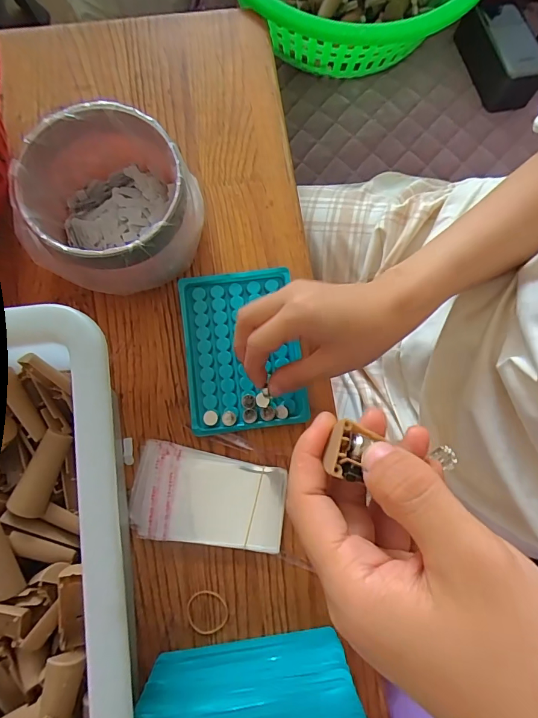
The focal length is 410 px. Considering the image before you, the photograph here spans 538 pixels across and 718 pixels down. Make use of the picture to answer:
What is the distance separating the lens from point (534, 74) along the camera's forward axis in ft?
1.450

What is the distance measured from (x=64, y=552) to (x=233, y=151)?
0.347 metres

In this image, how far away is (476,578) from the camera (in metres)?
0.113

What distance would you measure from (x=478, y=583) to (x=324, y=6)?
612 millimetres

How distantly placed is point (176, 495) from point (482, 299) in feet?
0.916

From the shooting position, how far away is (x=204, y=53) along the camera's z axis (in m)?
0.389

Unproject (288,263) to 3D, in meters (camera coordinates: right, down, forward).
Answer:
(0.018, -0.085, 0.358)

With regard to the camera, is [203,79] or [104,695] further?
[203,79]

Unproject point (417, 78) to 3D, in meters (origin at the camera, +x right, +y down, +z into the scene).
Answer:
(0.181, -0.343, 0.491)

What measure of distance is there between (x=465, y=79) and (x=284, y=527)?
55.8 centimetres

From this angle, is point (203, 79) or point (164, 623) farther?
point (203, 79)

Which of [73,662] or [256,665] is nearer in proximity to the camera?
[73,662]

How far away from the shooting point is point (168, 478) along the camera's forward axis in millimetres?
322

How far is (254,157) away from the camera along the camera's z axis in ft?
1.241

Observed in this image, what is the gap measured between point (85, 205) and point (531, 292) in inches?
13.82

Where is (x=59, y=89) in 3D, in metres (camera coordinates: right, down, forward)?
(-0.196, -0.253, 0.377)

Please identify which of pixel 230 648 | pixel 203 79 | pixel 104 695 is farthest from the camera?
pixel 203 79

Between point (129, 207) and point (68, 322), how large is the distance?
16.1 cm

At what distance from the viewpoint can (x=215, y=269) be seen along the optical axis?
35.7 cm

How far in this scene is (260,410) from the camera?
1.075 feet

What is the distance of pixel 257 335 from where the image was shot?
0.263 metres

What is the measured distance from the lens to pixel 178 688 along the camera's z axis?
0.842 ft

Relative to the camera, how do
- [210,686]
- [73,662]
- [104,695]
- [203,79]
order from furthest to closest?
[203,79] → [210,686] → [73,662] → [104,695]
